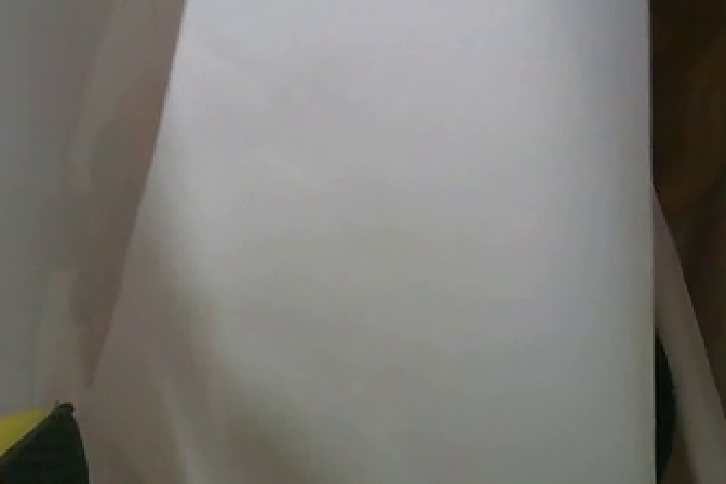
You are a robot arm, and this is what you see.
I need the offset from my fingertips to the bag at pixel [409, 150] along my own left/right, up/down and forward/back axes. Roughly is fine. left: 0 centimetres, then up: 3 centimetres, then forward: 1 centimetre
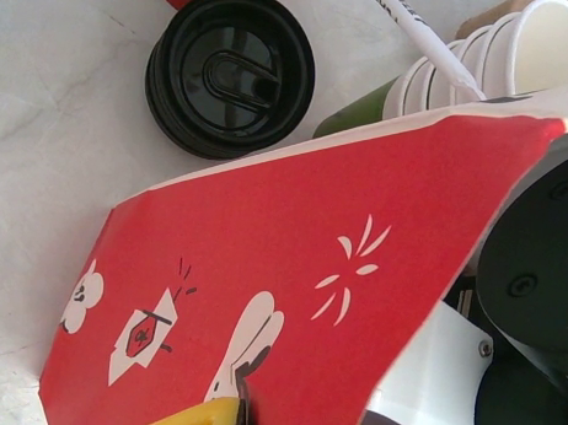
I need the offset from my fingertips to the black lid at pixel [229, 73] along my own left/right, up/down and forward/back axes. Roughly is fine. left: 1 centimetre, then up: 4 centimetres, then forward: 23 centimetres
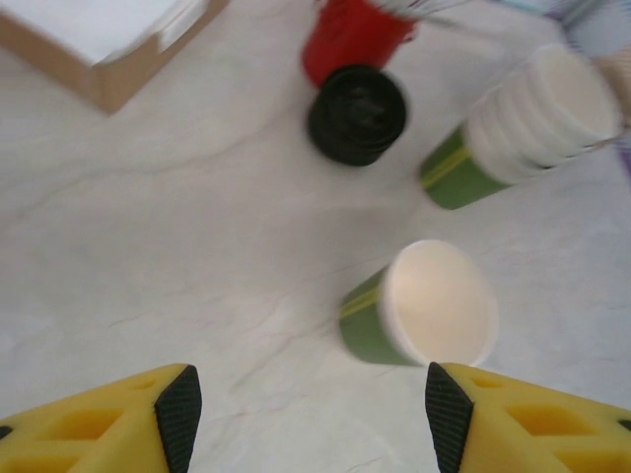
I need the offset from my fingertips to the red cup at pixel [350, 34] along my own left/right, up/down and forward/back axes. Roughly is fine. right: 4 centimetres, then up: 9 centimetres, then forward: 34 centimetres
